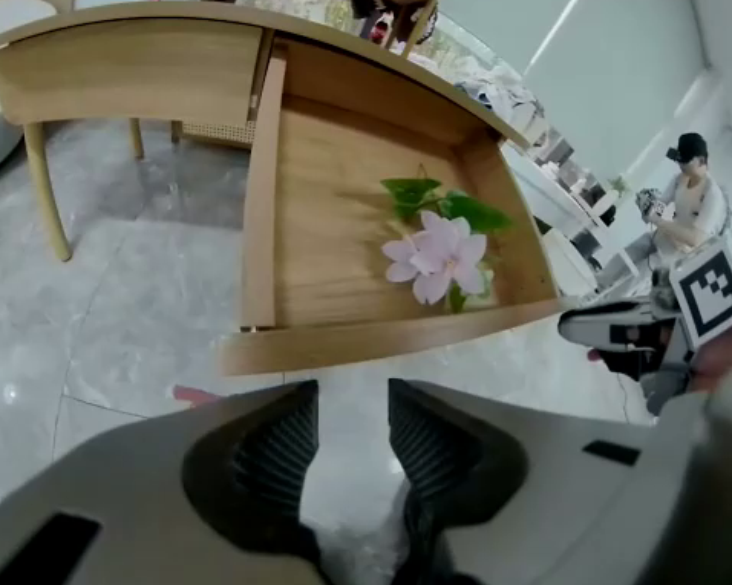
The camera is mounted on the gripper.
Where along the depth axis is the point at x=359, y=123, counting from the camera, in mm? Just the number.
262
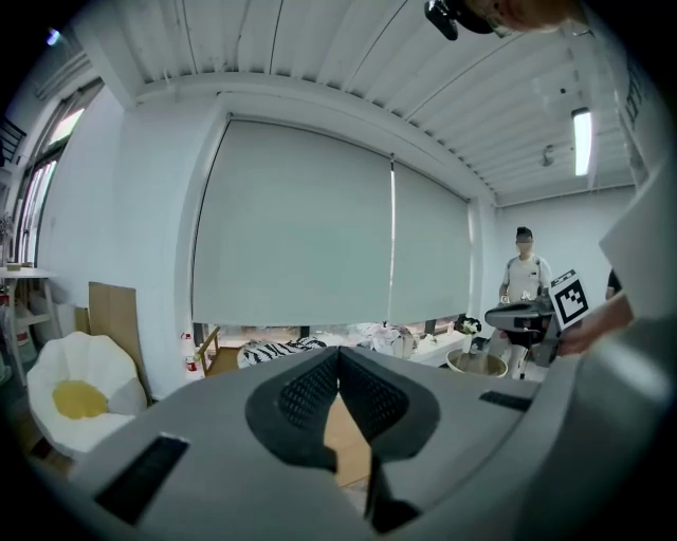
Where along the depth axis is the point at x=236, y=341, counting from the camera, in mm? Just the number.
1171
